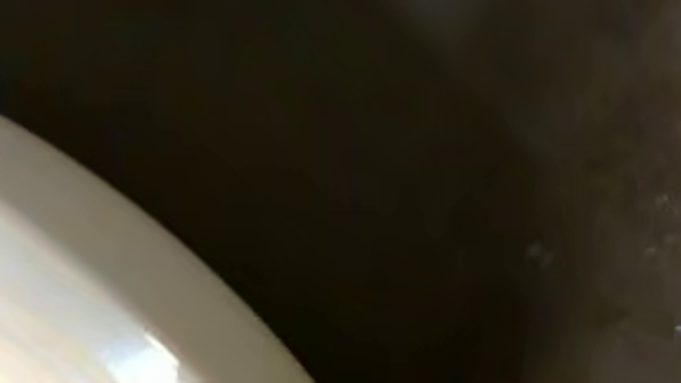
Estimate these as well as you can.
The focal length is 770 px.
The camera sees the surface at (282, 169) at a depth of 87 millimetres.
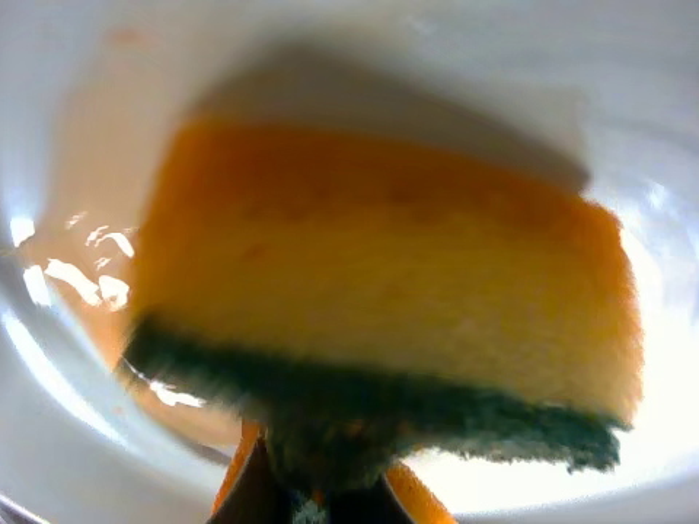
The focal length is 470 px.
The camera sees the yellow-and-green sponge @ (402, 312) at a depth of 71 millimetres.
